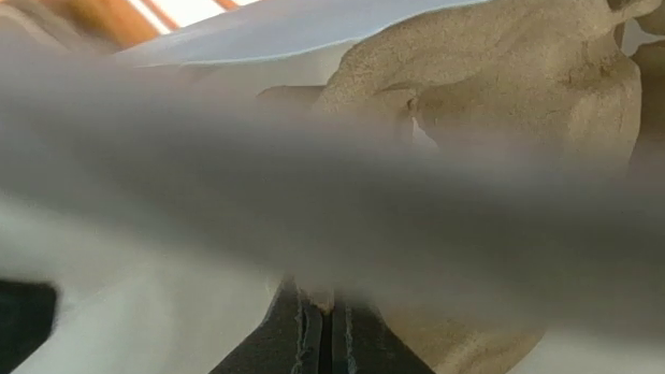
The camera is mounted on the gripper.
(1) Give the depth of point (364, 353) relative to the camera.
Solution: The range from the camera to point (364, 353) is 9.5 cm.
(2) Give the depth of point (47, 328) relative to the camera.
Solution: The range from the camera to point (47, 328) is 15.8 cm.
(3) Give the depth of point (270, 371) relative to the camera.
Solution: The range from the camera to point (270, 371) is 8.8 cm.
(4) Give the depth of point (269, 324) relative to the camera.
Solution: The range from the camera to point (269, 324) is 10.7 cm.
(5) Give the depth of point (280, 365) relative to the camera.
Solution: The range from the camera to point (280, 365) is 9.0 cm.
